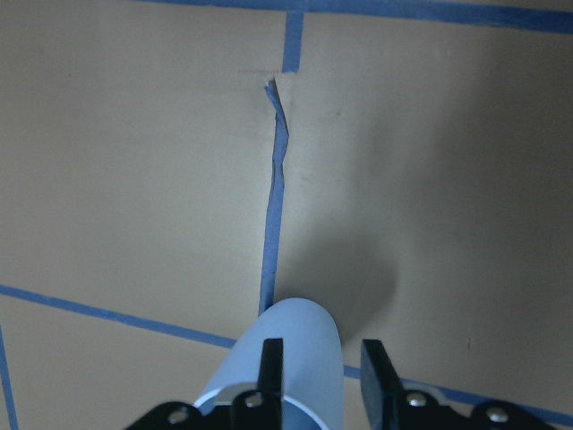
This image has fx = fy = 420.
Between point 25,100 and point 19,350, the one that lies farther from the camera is point 19,350.
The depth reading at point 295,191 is 26.3 cm.
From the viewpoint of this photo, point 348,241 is 26.7 cm away.
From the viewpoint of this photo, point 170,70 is 25.4 cm away.
